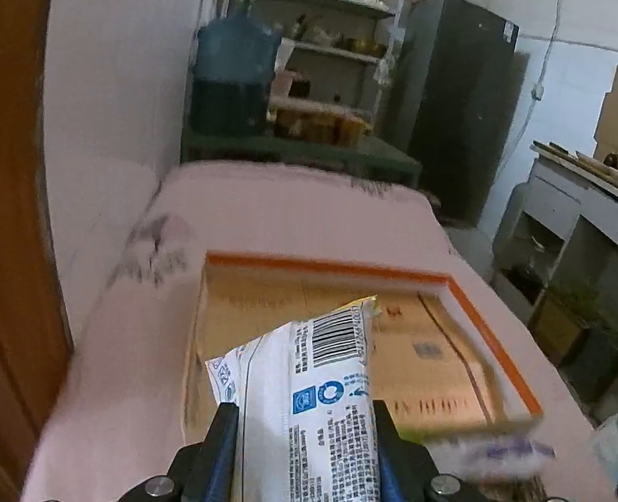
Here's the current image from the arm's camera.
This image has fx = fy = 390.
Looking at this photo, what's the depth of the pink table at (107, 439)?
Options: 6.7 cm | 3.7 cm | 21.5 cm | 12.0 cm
21.5 cm
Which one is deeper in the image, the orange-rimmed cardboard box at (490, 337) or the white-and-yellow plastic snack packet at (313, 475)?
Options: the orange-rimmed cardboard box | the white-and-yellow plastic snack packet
the orange-rimmed cardboard box
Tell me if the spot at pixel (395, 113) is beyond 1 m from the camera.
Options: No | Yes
Yes
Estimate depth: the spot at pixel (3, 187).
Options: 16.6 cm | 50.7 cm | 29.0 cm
16.6 cm
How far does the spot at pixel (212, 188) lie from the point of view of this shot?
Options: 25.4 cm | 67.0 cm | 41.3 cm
67.0 cm
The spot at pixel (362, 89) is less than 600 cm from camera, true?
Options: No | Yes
Yes
